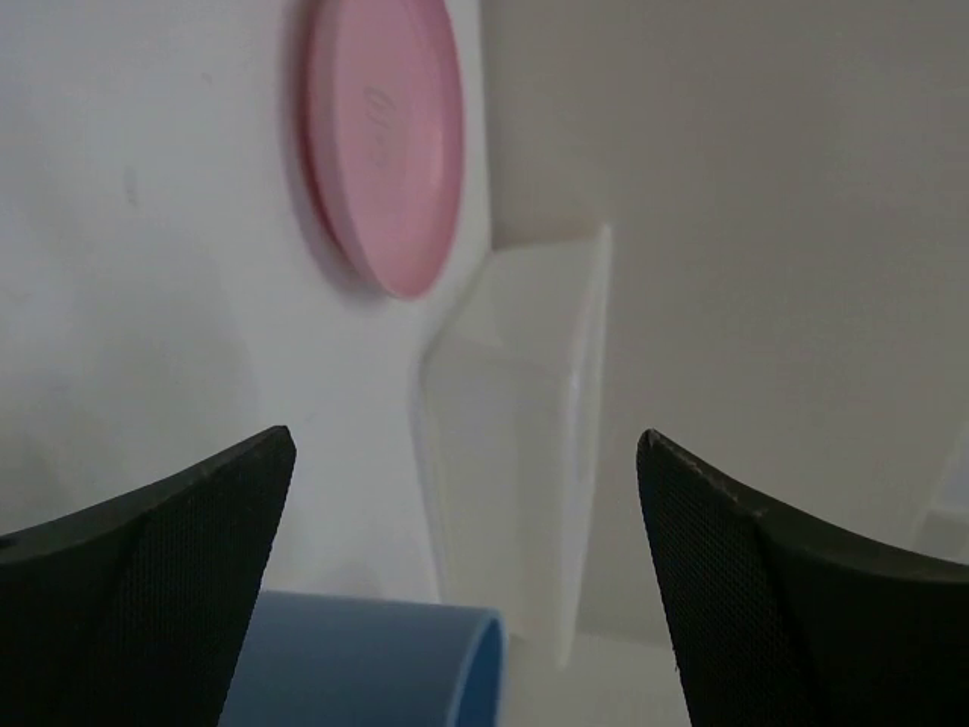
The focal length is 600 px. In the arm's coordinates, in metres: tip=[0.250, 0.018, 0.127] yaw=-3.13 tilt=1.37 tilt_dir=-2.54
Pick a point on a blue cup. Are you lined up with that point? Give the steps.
Blue cup: at (335, 662)
Spot straight below the gripper: (86, 394)
Gap right in the picture ≈ -0.013 m, ignoring height (the point only appears right of the landing spot because of the viewpoint)
Gap up in the picture ≈ -0.068 m
Picture right, in the arm's axes = (cos(yaw), sin(yaw)) = (cos(-3.13), sin(-3.13)) = (-1.000, -0.012)
Picture up, in the arm's axes = (-sin(yaw), cos(yaw)) = (0.012, -1.000)
Move = gap right × picture right + gap up × picture up = -0.013 × (-1.000, -0.012) + (-0.068) × (0.012, -1.000) = (0.012, 0.068) m
New position = tip + move = (0.250, 0.018) + (0.012, 0.068) = (0.262, 0.086) m
Length of the move = √(0.012² + 0.068²) = 0.069 m
Lined up (within 0.02 m)? 0.069 ≥ 0.02, so no
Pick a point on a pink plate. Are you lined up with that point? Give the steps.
Pink plate: at (385, 109)
Spot straight below the gripper: (86, 394)
Gap right in the picture ≈ 0.220 m
Gap up in the picture ≈ 0.099 m
Picture right, in the arm's axes = (cos(yaw), sin(yaw)) = (cos(-3.13), sin(-3.13)) = (-1.000, -0.012)
Picture up, in the arm's axes = (-sin(yaw), cos(yaw)) = (0.012, -1.000)
Move = gap right × picture right + gap up × picture up = 0.220 × (-1.000, -0.012) + 0.099 × (0.012, -1.000) = (-0.219, -0.102) m
New position = tip + move = (0.250, 0.018) + (-0.219, -0.102) = (0.031, -0.084) m
Length of the move = √((-0.219)² + (-0.102)²) = 0.242 m
Lined up (within 0.02 m)? 0.242 ≥ 0.02, so no
